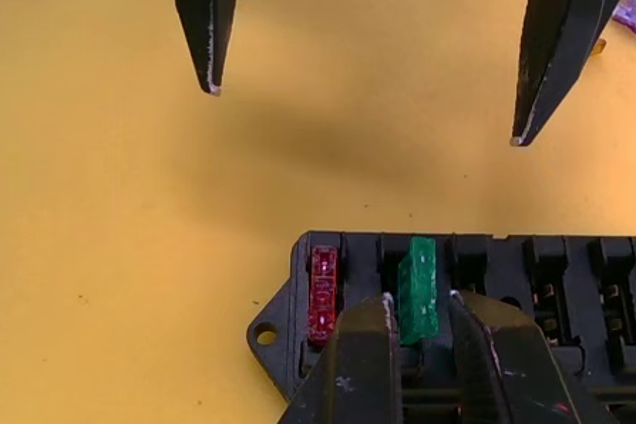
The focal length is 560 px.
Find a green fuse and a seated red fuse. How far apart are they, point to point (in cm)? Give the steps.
Green fuse: at (419, 320), depth ≈ 11.3 cm
Seated red fuse: at (323, 269), depth ≈ 12.4 cm
Difference in the image plane ≈ 2.3 cm
Depth difference = 12.4 - 11.3 = 1.1 cm
Distance = √(difference in the image plane² + depth difference²) = √(2.3² + 1.1²) = 2.5 cm
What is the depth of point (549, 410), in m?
0.065
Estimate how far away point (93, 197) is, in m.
0.144
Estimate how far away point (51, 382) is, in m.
0.124
